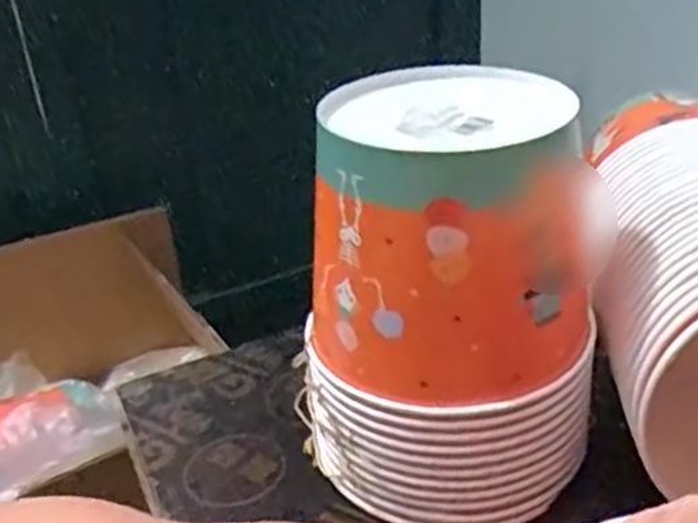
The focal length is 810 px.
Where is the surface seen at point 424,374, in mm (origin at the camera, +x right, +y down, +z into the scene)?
(38, 57, 406)

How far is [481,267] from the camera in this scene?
1.247 feet

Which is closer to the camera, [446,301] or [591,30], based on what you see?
[446,301]

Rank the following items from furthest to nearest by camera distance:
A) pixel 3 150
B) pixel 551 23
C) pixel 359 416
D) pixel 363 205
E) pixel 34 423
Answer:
pixel 34 423, pixel 551 23, pixel 3 150, pixel 359 416, pixel 363 205

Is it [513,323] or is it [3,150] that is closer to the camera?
[513,323]

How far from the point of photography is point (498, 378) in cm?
40.6

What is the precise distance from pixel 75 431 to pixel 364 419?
518mm

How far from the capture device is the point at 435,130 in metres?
0.414

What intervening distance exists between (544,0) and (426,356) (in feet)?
1.498

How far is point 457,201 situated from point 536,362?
10.2cm

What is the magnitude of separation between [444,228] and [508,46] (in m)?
0.468

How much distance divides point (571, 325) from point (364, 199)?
5.14 inches

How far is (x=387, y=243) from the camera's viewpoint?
381 millimetres

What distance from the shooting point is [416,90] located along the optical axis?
1.467 ft

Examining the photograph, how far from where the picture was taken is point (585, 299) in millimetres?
418

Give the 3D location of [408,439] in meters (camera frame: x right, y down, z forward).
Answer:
(0.032, 0.096, 0.431)

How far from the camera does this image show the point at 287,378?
0.577 meters

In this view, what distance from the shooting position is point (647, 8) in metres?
0.772

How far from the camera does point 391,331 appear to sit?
0.406 m

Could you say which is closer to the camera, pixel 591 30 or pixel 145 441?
pixel 145 441

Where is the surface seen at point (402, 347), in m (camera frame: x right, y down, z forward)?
(0.027, 0.044, 0.407)

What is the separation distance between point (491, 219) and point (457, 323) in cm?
5.6

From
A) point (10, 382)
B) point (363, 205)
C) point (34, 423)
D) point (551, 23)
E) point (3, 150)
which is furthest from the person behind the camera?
point (10, 382)
